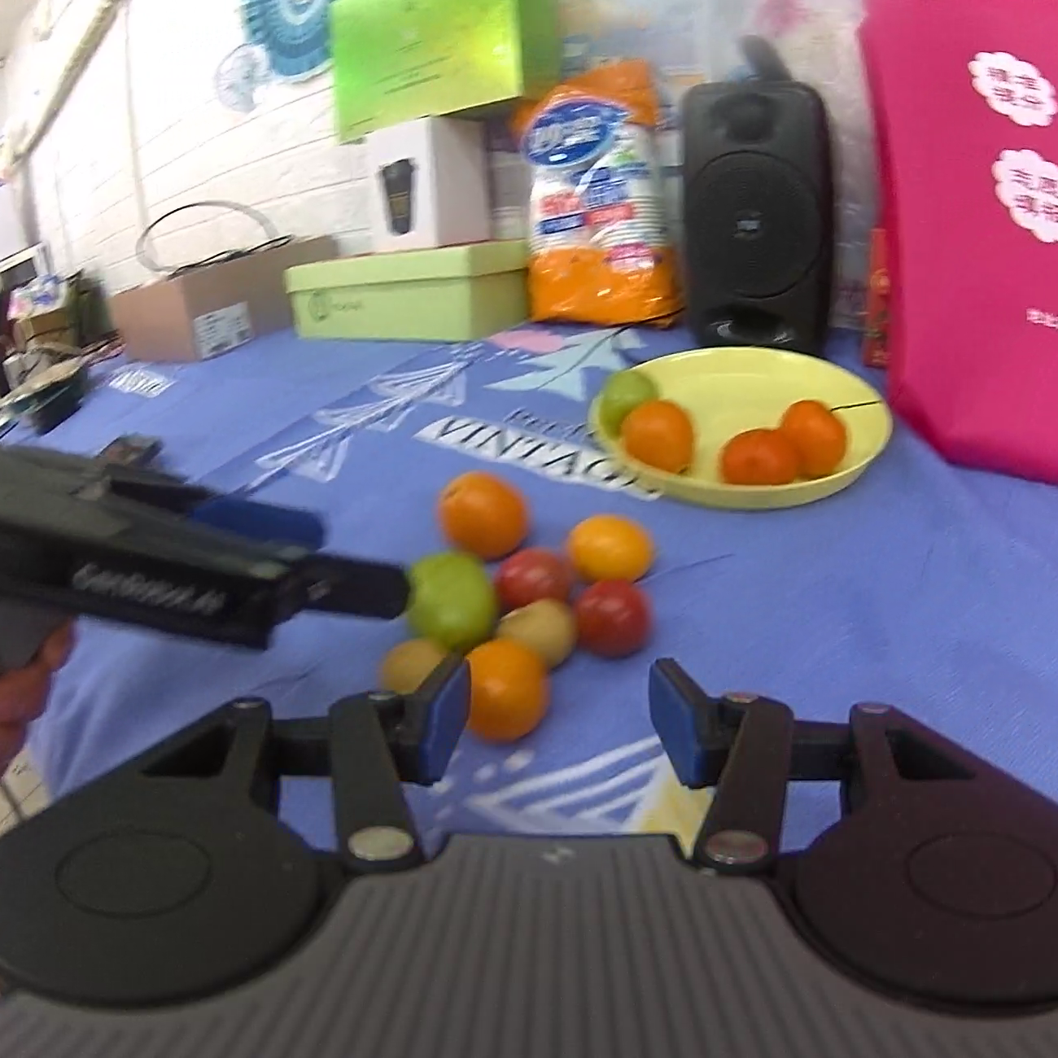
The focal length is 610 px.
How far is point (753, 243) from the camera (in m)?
0.417
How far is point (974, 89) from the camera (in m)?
0.263
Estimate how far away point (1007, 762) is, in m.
0.150
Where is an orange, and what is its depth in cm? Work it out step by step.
Position in the image: (506, 688)
Endpoints: (507, 639), (509, 742)
Apparent size = sqrt((509 - 507)**2 + (742 - 639)**2) = 103 px
Physical size ~ 3.3 cm
Distance from the camera = focal length * physical size / apparent size = 610 * 3.3 / 103 = 19.5 cm
